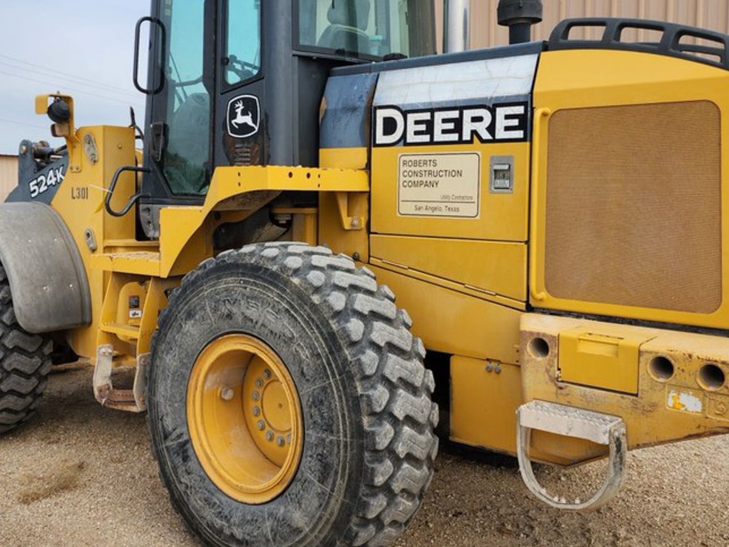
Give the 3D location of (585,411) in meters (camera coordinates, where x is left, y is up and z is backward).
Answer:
(-0.75, -0.47, -2.80)

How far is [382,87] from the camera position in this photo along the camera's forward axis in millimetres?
3587

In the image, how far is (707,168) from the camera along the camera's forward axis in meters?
2.74

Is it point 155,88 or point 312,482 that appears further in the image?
point 155,88

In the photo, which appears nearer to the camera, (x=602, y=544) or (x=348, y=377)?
(x=348, y=377)

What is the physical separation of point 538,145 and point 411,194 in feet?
2.09

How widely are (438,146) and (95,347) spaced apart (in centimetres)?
235

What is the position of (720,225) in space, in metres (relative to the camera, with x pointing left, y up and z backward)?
(-1.19, 0.16, -2.73)

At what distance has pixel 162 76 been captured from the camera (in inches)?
172

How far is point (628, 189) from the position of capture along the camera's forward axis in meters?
2.89

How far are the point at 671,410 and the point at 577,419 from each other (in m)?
0.30

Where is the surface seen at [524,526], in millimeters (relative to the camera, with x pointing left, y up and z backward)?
(-722, -1141, -3727)

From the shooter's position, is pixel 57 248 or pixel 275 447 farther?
pixel 57 248

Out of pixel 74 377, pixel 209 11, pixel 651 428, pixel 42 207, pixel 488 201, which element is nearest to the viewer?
pixel 651 428

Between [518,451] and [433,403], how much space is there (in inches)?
13.9

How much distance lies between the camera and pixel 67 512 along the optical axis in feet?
12.5

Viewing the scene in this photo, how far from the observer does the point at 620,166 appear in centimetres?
290

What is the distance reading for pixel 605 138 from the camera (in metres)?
2.93

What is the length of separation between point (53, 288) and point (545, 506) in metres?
2.89

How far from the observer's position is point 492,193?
3216 millimetres

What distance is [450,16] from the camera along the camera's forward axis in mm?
3848

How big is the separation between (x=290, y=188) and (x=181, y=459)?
4.00 feet

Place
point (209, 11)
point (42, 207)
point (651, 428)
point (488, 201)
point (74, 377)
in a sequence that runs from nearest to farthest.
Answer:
point (651, 428) → point (488, 201) → point (209, 11) → point (42, 207) → point (74, 377)
